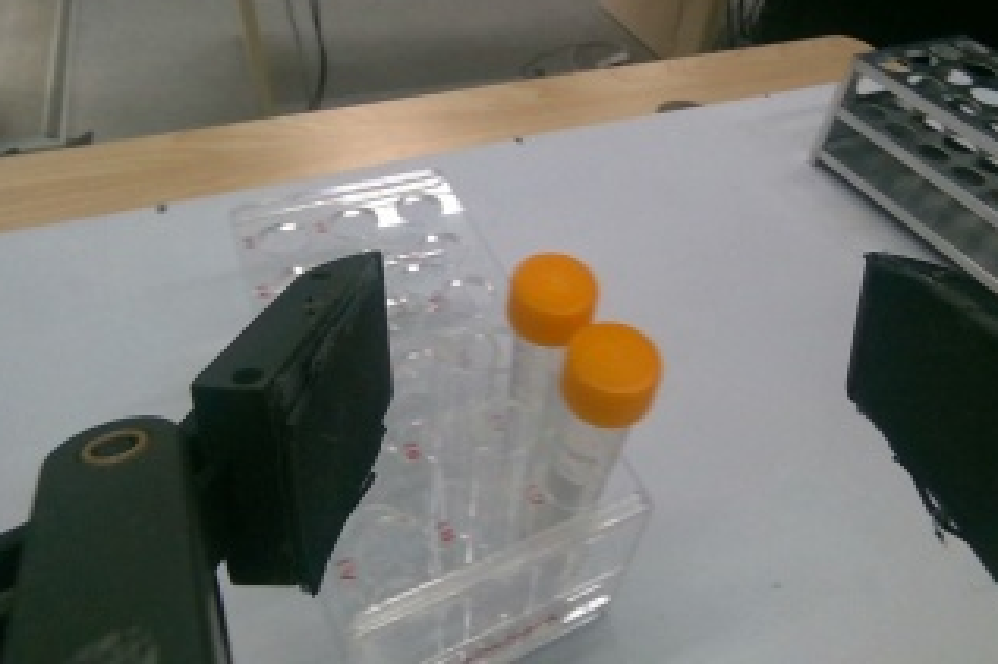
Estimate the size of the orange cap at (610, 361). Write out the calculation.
Real size: about 2.2 cm
Opposite edges: (610, 325), (610, 426)
Size in pixels = 426 - 325 = 101 px
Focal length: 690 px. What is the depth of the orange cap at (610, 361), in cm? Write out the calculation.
Distance from the camera = focal length * real size / size in pixels = 690 * 2.2 / 101 = 15.0 cm
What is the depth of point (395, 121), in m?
0.458
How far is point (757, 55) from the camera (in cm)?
59.2
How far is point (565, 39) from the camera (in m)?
2.100
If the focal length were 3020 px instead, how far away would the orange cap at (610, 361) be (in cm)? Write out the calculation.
Distance from the camera = focal length * real size / size in pixels = 3020 * 2.2 / 101 = 65.8 cm
